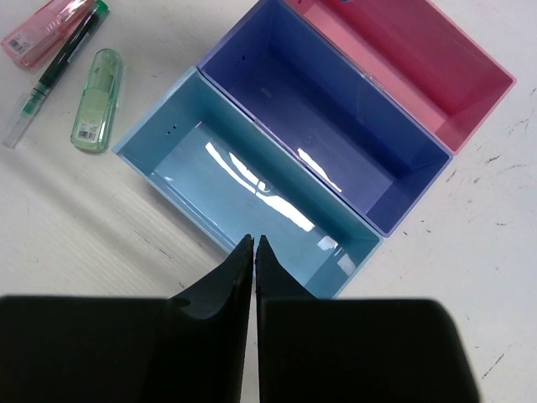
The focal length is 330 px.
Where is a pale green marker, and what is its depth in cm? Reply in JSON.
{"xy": [90, 136], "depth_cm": 26.1}
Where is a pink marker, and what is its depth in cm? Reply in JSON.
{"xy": [36, 38], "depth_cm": 26.2}
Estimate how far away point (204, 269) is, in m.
0.275
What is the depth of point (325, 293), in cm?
22.5
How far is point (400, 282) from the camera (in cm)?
28.8
